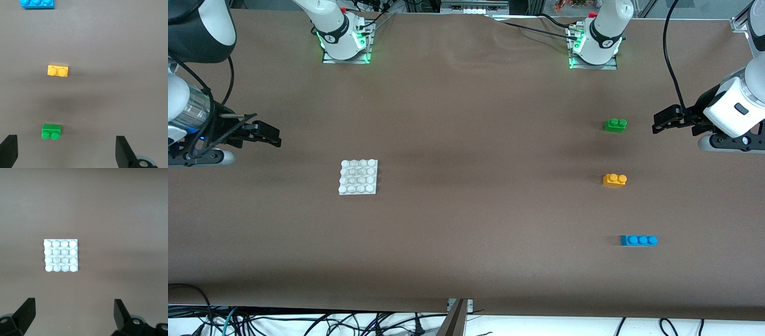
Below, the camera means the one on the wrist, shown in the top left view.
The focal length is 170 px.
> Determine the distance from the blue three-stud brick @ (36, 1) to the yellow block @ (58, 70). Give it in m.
Approx. 0.21 metres.
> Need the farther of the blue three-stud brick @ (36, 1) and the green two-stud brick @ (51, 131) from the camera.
The green two-stud brick.
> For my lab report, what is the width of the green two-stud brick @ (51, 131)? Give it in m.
Approx. 0.07 metres.
